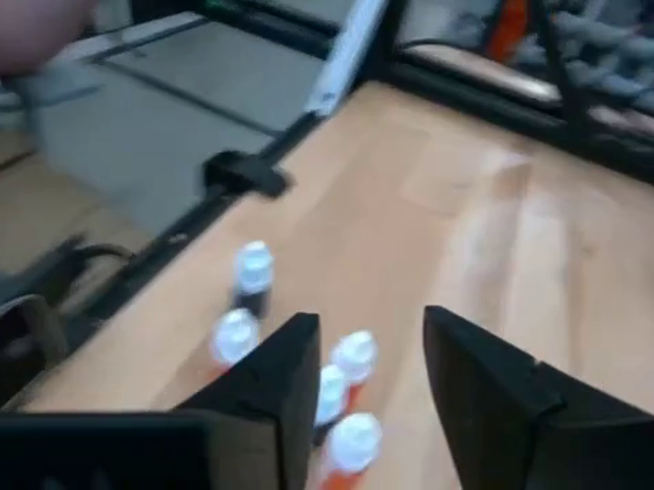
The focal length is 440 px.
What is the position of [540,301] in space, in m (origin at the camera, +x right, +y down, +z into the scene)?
(0.136, 0.036, 0.280)

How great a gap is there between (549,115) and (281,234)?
32.6cm

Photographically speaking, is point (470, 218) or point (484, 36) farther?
point (484, 36)

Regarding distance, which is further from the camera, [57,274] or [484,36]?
[484,36]

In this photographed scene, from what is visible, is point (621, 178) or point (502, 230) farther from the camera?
point (621, 178)

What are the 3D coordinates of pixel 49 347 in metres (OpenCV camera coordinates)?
(-0.114, 0.042, 0.181)

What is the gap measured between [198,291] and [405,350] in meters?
0.115

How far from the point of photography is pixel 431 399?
0.216 meters

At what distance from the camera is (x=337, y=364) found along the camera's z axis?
0.181 meters

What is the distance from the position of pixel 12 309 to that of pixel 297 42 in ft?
1.390

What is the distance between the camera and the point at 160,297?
0.230m

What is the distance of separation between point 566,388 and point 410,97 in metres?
0.437

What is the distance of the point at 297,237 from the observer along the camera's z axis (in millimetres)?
282

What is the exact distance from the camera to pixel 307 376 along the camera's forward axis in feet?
0.261

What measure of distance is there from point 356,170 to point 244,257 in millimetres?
166

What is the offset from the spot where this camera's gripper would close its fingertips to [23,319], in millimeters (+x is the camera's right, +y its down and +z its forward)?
(-125, 9, 55)

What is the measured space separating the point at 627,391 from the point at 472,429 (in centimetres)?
22.1

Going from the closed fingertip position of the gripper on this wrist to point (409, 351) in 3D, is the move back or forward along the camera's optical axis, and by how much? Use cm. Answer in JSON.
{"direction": "forward", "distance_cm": 12.6}

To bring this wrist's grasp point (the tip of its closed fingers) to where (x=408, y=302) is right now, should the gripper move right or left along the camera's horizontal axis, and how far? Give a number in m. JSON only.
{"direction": "right", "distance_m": 0.036}

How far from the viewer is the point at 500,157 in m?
0.406

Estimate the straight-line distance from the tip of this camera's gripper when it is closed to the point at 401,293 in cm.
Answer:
15.8

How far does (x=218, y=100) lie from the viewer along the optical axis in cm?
192.5

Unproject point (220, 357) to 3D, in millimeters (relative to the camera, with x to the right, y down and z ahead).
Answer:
(-45, 47, 184)

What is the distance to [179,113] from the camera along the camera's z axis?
1758mm

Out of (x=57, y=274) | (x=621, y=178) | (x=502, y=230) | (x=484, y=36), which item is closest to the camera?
(x=57, y=274)

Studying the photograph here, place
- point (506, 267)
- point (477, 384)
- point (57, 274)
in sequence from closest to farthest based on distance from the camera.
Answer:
1. point (477, 384)
2. point (57, 274)
3. point (506, 267)

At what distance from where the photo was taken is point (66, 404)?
0.604ft
